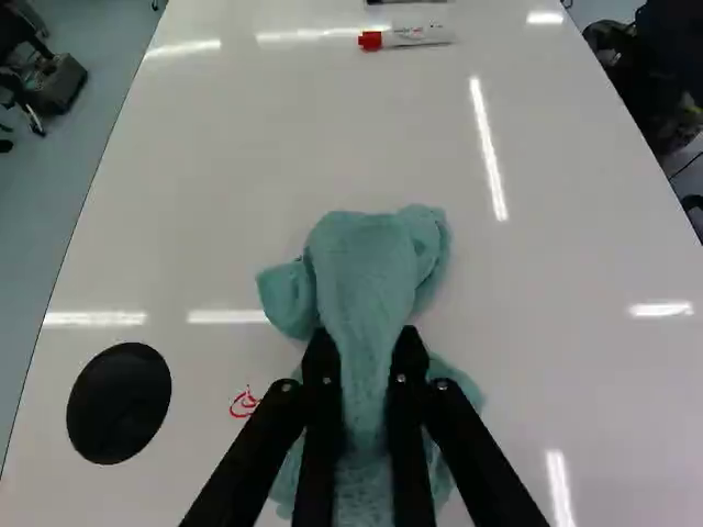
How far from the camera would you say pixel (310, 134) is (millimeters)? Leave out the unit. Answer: 288
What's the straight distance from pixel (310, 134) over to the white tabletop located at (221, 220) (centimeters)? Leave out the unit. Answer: 13.3
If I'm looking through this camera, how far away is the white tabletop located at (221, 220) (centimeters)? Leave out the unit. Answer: 25.6
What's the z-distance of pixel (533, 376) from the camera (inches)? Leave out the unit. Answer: 7.6
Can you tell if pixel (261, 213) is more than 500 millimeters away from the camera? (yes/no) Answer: no
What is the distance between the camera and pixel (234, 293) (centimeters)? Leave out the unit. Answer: 22.9
